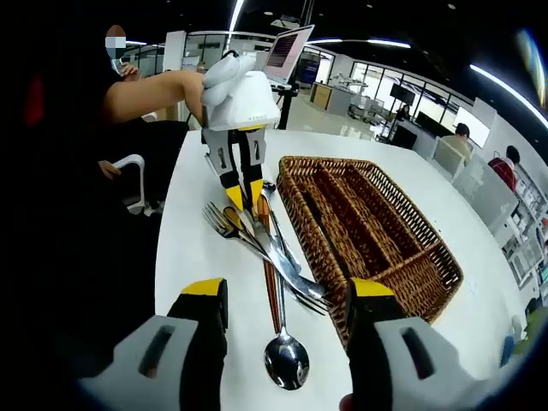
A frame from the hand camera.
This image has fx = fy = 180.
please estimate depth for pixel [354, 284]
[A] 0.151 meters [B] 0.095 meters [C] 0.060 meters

B

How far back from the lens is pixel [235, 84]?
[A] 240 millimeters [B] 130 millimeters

B

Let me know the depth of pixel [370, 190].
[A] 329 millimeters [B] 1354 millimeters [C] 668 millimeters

A

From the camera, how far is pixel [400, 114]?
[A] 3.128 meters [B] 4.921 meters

A

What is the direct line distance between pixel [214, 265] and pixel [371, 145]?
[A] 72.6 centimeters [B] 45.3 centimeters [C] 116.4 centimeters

A

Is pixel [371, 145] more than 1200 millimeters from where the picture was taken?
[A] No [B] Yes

A

